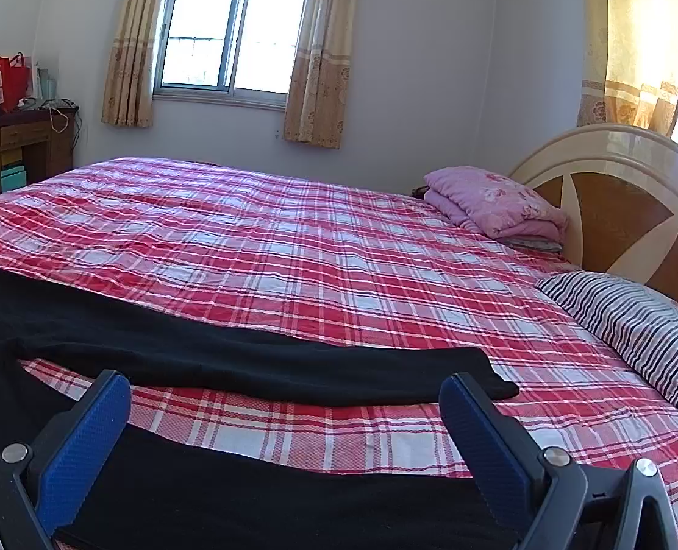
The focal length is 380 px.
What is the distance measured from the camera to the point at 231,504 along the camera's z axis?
0.248 m

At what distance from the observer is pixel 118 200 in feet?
2.846

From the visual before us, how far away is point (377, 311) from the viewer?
61.9 centimetres

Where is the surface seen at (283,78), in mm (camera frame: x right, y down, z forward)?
(-332, -1313, 2237)

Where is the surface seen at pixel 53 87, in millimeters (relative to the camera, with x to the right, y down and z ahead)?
(-2099, -1438, 1947)

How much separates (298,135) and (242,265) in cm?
173.7

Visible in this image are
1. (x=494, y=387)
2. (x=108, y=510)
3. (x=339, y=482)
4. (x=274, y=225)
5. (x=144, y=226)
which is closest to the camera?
(x=108, y=510)

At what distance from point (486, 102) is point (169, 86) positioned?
2174 millimetres

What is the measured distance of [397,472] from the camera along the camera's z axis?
305 mm

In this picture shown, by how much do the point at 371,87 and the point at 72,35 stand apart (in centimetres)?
227.7

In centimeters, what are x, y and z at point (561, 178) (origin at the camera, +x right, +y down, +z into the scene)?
(95.9, -39.0, 135.3)

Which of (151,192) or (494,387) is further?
(151,192)

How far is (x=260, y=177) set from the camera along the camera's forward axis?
1463 mm

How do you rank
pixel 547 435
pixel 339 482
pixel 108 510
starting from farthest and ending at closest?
pixel 547 435 → pixel 339 482 → pixel 108 510

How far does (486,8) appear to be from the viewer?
198.6 cm

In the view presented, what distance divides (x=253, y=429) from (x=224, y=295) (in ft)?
0.898

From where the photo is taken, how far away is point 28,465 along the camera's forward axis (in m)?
0.052

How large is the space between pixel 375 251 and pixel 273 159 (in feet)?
5.618

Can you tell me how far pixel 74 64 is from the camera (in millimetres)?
1934

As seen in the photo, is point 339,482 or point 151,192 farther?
point 151,192

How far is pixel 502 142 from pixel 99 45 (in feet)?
9.255

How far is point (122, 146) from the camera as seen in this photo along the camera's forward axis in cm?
223.3

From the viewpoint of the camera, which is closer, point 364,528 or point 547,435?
point 364,528
